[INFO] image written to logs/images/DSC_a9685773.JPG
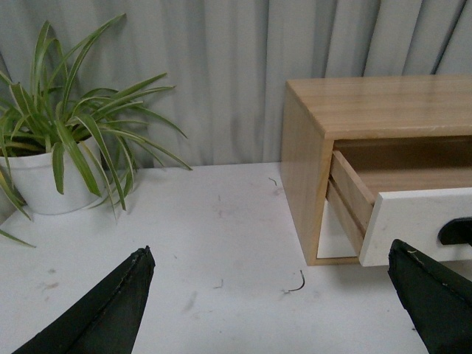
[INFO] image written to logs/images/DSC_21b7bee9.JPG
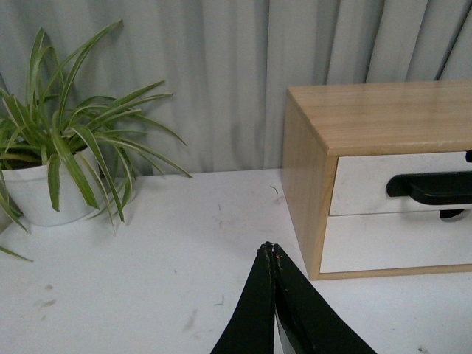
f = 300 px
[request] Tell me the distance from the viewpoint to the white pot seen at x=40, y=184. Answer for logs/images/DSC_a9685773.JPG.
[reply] 19.5 inches
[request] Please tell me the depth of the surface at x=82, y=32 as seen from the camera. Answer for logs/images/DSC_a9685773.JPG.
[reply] 20.6 inches
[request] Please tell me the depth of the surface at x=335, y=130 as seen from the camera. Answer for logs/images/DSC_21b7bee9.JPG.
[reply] 13.4 inches
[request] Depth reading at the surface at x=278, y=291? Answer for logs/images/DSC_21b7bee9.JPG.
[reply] 3.0 inches
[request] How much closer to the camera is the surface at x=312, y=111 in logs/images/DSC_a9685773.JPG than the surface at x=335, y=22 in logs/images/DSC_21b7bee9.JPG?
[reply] 5.4 inches
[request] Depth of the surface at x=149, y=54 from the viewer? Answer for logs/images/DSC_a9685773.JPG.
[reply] 21.5 inches
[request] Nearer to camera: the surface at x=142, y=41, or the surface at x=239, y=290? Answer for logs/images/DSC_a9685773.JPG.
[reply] the surface at x=239, y=290
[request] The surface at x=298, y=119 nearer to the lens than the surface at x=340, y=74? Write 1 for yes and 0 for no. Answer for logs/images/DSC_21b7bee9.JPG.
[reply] 1
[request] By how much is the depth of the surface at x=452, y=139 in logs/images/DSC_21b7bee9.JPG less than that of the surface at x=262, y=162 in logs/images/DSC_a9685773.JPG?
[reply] 15.2 inches
